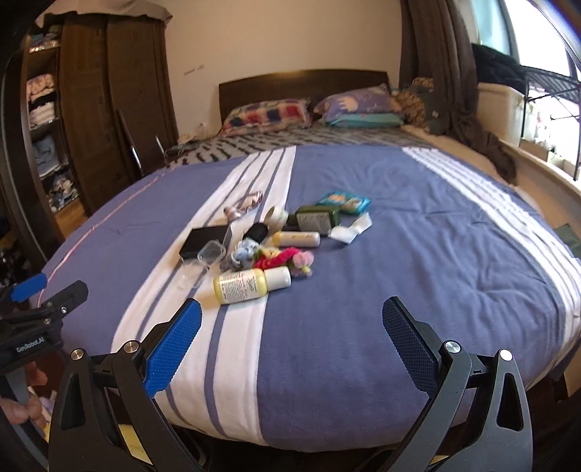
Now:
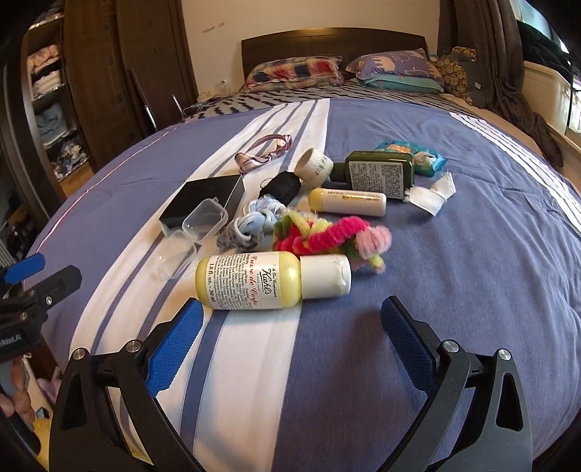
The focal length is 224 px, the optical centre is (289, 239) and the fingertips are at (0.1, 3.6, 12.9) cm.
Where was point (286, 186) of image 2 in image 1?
[259, 231]
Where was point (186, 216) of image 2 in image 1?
[199, 251]
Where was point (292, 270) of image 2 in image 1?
[262, 277]
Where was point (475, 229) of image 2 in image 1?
[379, 246]
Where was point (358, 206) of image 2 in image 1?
[300, 241]
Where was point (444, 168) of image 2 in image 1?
[367, 208]
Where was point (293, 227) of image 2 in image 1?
[262, 255]
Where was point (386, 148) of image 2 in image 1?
[327, 198]
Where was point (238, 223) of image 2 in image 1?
[233, 254]
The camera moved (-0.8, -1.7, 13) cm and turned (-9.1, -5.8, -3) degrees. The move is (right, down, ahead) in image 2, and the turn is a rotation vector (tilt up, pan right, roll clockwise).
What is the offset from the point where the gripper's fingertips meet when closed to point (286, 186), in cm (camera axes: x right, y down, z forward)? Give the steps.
Match in image 1: (259, 231)
Lens distortion: small
Without the rotation = (259, 231) rotated by (9.1, 5.8, 3) degrees = (283, 194)
Shift in y = 194 - 186 = 8 px, too small to triangulate
Depth: about 20.0 cm
Right of the camera = (x - centre x) * depth / focal length = (286 - 289) * 20.0 / 224 = -0.3 cm
Down from the camera = (y - centre y) * depth / focal length = (186 - 239) * 20.0 / 224 = -4.7 cm
From the fingertips = (right, down, depth) - fingertips = (-0.3, -4.7, 20.0) - (0.1, 3.6, 12.9) = (-0.4, -8.3, 7.1) cm
Between the fingers? no
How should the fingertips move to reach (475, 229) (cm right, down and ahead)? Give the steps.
Match in image 1: (379, 246)
Lens distortion: too large to triangulate
Depth: about 14.2 cm
Right of the camera: about 15.8 cm
Down from the camera: about -0.8 cm
From the fingertips = (right, down, depth) - fingertips = (15.8, -0.8, 14.2) - (0.1, 3.6, 12.9) = (15.7, -4.4, 1.3) cm
Between the fingers? no
